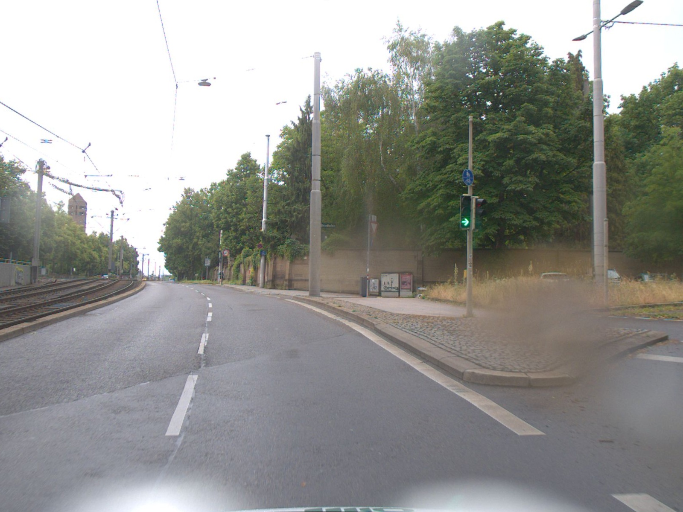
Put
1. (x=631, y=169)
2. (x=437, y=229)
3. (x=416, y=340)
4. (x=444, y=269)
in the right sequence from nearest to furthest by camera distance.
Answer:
(x=416, y=340) → (x=437, y=229) → (x=444, y=269) → (x=631, y=169)

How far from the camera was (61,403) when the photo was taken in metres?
7.06

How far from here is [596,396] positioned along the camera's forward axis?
7.63m

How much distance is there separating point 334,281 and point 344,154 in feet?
26.2

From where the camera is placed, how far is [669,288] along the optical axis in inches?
911

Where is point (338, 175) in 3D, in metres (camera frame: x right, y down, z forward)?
(-0.22, -5.40, 48.47)

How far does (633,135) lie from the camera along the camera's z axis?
208 ft

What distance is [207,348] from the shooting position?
36.3 ft

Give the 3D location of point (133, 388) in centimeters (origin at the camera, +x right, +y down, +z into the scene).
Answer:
(-239, 145, 788)

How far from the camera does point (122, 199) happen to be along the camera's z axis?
47.9 metres

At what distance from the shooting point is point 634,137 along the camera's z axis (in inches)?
2465

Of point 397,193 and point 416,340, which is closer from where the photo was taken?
point 416,340

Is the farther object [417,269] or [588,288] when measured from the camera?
[417,269]

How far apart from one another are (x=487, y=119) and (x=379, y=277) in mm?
12141

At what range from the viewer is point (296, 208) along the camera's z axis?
46.8m

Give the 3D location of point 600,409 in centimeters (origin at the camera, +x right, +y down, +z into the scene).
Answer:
(259, 147, 698)

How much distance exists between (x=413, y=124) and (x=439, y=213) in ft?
19.1

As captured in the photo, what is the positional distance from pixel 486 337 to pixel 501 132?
2708cm

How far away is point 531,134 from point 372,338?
2669cm

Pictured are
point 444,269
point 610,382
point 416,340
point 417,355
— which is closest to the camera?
point 610,382

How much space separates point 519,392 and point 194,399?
3563mm

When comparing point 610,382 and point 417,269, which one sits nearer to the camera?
point 610,382

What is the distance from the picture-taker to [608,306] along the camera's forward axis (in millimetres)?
19399
